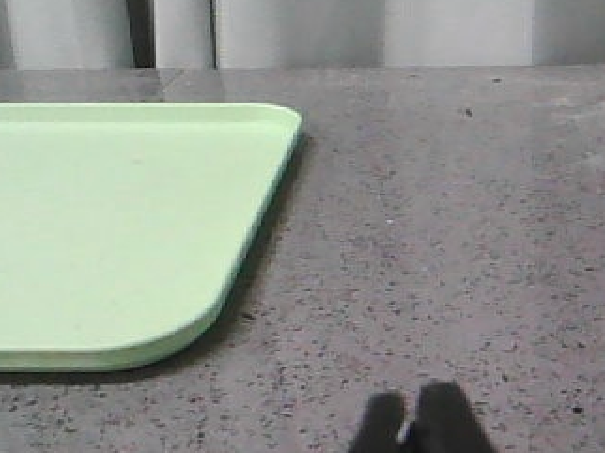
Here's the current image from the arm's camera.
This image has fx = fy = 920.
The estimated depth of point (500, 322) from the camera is 12.7 in.
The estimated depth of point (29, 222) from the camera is 16.8 in.
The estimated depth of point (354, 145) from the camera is 19.9 in.
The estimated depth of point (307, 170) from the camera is 18.6 in.
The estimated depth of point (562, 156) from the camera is 18.4 in.
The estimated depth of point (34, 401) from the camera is 11.9 in.
